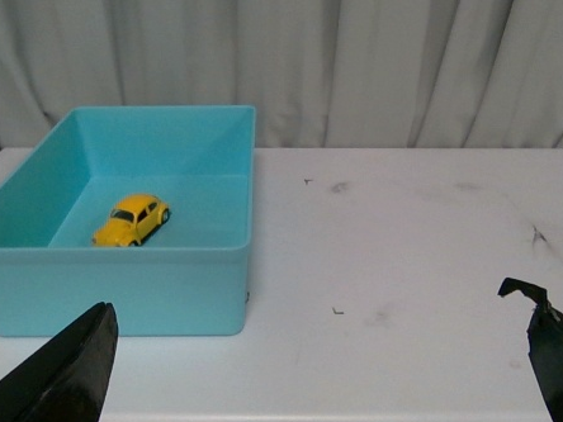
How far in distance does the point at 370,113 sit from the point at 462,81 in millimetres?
128

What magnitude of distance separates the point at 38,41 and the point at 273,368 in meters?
0.518

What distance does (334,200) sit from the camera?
0.656 meters

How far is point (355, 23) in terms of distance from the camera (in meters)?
0.633

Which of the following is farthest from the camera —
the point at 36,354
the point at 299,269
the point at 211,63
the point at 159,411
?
the point at 211,63

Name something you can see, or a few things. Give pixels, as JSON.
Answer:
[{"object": "bin", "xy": [116, 288]}]

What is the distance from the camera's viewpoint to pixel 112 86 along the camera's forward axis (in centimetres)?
66.1

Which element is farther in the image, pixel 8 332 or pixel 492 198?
pixel 492 198

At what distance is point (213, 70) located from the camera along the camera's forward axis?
2.176 ft

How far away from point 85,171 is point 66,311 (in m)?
0.283

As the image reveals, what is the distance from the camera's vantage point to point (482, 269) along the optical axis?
0.535 metres

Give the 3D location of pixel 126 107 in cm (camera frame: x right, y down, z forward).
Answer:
(-19.8, -13.3, 63.7)

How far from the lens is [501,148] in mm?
779

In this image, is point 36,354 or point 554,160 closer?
point 36,354

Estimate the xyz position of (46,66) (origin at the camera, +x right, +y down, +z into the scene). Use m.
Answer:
(-0.314, -0.193, 0.659)

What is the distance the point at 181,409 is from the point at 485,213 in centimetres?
44.0

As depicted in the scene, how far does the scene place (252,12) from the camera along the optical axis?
622mm

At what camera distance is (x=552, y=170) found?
746 millimetres
